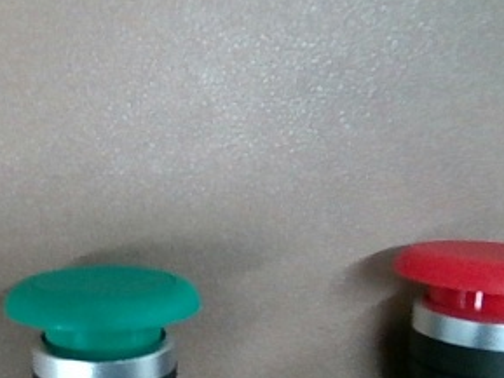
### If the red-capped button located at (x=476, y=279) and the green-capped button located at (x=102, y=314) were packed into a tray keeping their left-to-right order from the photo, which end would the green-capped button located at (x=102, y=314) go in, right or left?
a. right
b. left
b

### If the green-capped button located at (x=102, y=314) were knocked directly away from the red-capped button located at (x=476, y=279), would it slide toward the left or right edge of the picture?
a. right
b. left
b

